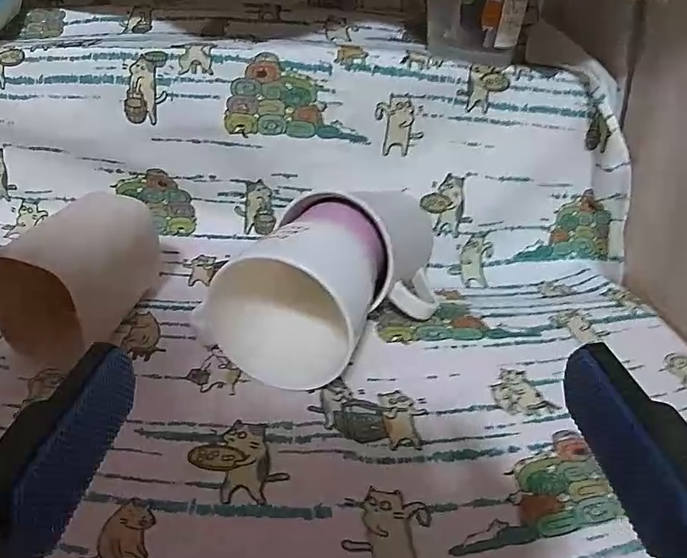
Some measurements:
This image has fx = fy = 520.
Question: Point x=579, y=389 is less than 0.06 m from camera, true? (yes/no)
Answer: No

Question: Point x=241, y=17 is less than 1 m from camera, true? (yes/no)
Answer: Yes

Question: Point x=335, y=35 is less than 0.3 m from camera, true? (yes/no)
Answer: No

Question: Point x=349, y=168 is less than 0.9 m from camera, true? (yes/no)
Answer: Yes

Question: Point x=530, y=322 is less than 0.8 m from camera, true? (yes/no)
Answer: Yes

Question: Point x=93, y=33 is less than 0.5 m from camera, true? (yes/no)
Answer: Yes

